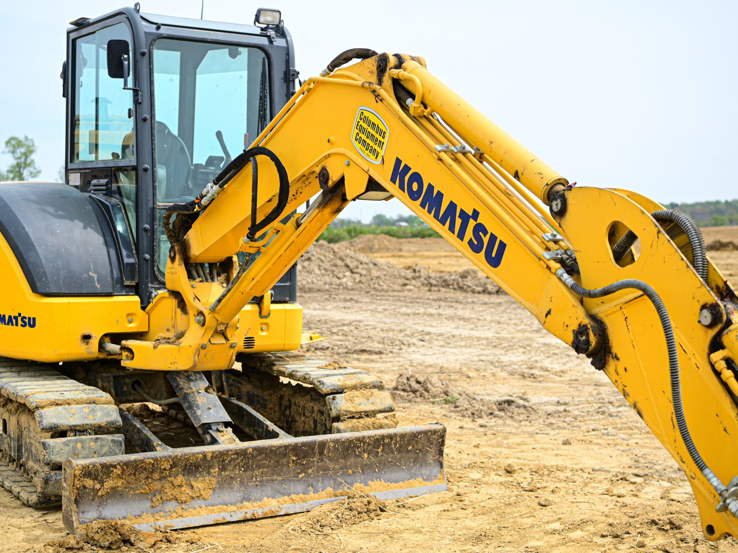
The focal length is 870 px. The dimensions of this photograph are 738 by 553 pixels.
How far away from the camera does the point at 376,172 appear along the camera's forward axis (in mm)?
4411

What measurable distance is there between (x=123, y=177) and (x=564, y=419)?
4.76 metres

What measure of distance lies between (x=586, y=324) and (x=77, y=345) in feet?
11.3

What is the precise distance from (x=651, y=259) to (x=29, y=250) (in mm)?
3987

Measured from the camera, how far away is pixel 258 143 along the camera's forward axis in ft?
17.0

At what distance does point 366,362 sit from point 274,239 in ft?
20.9

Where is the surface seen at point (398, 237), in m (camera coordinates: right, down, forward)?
(1.32, -1.76, 39.15)

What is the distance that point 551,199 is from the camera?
346cm

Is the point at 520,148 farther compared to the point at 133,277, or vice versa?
the point at 133,277

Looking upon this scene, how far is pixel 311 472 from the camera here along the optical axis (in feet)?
17.2

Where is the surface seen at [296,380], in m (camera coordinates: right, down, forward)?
(-0.51, 0.74, 6.10)

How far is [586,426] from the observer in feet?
26.2

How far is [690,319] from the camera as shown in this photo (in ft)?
9.73

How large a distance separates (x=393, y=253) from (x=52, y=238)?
27237 millimetres

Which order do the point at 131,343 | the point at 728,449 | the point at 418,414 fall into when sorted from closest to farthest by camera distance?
the point at 728,449, the point at 131,343, the point at 418,414

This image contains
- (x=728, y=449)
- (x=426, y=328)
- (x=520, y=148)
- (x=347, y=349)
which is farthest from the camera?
(x=426, y=328)

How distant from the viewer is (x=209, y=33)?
235 inches

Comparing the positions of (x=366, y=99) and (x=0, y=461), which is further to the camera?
(x=0, y=461)

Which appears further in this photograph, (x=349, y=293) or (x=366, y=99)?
(x=349, y=293)

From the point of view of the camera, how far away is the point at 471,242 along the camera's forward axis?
12.8 ft

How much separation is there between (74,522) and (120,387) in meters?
1.73

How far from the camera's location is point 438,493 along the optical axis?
567cm

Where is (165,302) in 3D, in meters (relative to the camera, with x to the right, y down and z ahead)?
(-1.32, 0.17, 5.61)
